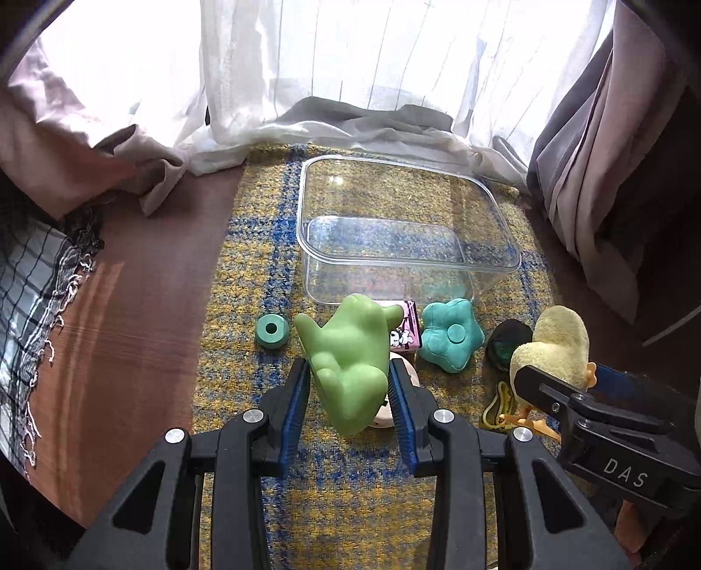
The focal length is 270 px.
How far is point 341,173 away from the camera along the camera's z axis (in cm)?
38.0

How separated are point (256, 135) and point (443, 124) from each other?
371 millimetres

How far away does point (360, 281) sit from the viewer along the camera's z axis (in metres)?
0.27

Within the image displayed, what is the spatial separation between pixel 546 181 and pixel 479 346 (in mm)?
359

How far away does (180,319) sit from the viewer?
24.5 centimetres

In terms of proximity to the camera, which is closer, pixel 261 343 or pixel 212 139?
pixel 261 343

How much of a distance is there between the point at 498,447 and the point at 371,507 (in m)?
0.19

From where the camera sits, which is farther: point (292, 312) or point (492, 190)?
point (492, 190)

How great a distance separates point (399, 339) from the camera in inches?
9.66

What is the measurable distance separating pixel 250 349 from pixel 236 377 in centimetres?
3.1

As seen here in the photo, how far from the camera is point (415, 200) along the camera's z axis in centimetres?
37.7

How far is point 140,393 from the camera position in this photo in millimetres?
201

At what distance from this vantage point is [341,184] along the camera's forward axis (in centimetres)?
36.5

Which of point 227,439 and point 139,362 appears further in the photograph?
point 139,362

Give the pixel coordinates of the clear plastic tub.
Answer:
(408,259)

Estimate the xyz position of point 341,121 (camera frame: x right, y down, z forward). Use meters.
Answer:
(-0.016, -0.334, 0.442)

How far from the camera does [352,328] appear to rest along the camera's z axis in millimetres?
102

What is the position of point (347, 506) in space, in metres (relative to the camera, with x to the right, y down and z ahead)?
(-0.002, 0.188, 0.184)

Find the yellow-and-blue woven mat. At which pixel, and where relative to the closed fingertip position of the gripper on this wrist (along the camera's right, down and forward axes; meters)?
(263, 246), offset (-0.100, -0.091, 0.168)

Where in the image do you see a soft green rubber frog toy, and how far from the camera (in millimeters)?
[351,368], 93 millimeters
